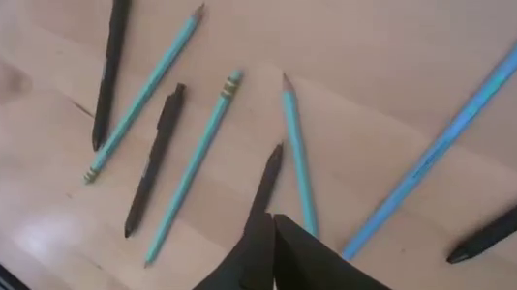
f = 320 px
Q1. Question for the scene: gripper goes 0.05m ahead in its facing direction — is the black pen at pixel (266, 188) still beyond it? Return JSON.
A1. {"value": true}

